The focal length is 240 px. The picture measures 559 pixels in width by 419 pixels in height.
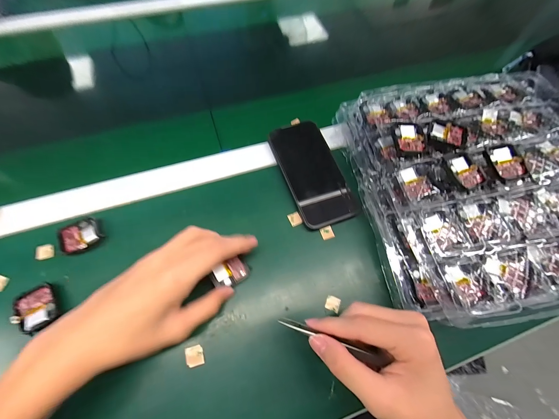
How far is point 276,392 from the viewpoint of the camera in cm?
24.5

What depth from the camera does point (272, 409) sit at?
24.0 centimetres

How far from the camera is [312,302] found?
276 mm

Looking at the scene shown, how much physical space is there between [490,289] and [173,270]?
0.934 ft

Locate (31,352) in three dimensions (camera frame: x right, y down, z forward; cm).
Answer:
(-18.8, 10.8, 18.4)

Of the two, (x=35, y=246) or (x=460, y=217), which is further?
(x=35, y=246)

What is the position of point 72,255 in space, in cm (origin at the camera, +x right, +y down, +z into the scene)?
(-24.4, 5.4, 28.7)

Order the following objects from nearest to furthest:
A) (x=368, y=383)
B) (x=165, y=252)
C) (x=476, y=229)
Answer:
(x=368, y=383), (x=165, y=252), (x=476, y=229)

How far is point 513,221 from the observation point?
255mm

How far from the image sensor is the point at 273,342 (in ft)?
0.855

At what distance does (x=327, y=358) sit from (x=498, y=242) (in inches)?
8.16

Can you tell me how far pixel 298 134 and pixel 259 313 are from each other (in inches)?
9.71

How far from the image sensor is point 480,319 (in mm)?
210

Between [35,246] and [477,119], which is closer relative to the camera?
[35,246]

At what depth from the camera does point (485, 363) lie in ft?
2.725

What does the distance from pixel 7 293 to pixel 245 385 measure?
281 millimetres

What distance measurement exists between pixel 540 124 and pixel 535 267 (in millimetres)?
203

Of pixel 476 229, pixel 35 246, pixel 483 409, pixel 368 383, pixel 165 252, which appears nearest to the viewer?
pixel 368 383

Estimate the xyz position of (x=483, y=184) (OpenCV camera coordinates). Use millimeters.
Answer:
(222, -27, 265)

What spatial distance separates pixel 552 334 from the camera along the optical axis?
849 millimetres

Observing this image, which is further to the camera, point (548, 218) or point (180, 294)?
point (548, 218)

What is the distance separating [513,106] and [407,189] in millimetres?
211

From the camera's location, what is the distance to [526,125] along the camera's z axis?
31.4cm
